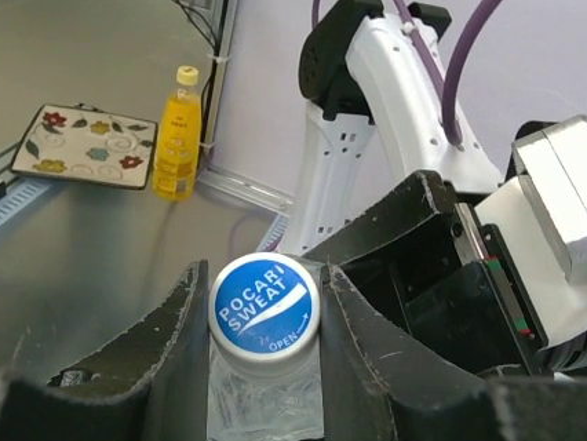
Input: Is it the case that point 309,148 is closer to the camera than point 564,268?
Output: no
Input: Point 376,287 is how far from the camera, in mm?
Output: roughly 243 mm
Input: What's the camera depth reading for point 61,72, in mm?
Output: roughly 1005 mm
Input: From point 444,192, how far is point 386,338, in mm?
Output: roughly 138 mm
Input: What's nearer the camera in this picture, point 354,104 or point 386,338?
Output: point 386,338
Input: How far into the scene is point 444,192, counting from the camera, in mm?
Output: roughly 219 mm
